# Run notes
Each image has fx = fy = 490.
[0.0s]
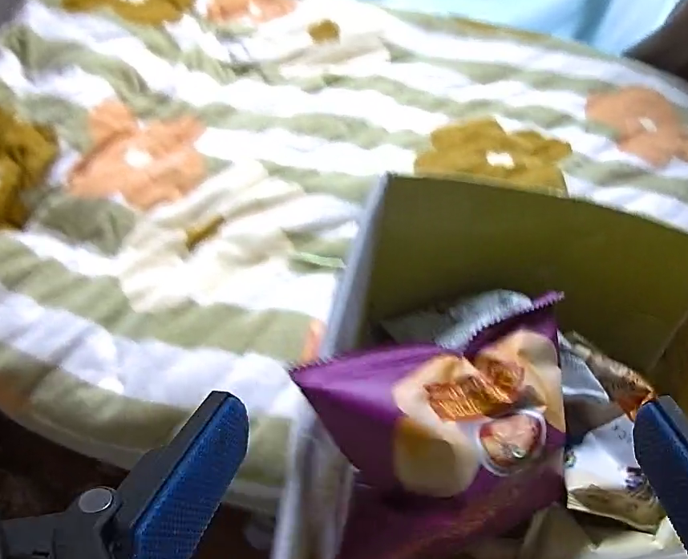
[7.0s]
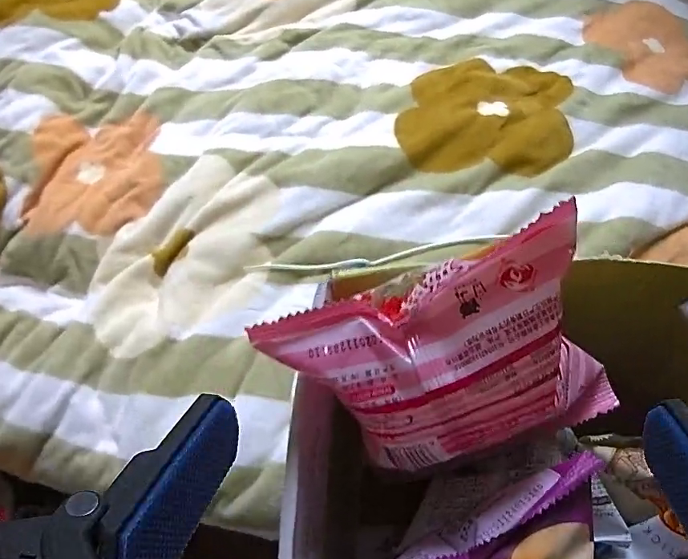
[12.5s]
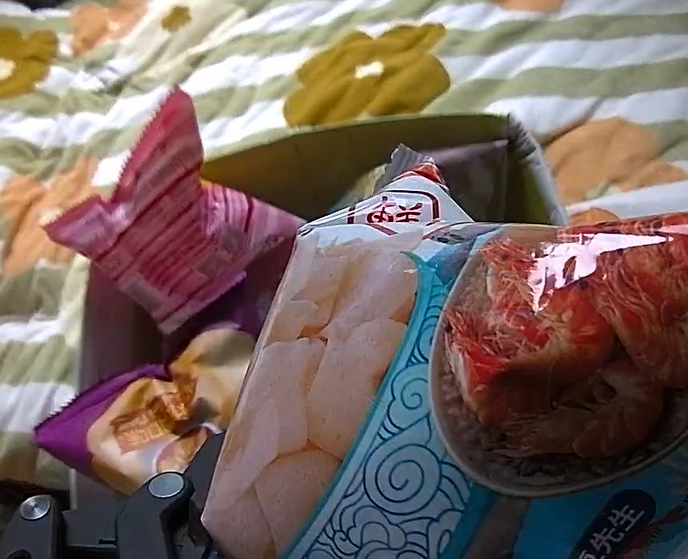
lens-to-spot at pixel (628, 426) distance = 2.1 inches
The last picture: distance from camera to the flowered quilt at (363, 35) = 34.8 inches
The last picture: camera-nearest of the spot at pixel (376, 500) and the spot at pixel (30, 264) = The spot at pixel (376, 500)
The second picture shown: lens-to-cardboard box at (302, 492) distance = 7.5 inches
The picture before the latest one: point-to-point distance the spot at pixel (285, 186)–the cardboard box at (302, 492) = 21.3 inches
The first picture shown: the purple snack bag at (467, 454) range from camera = 7.8 inches
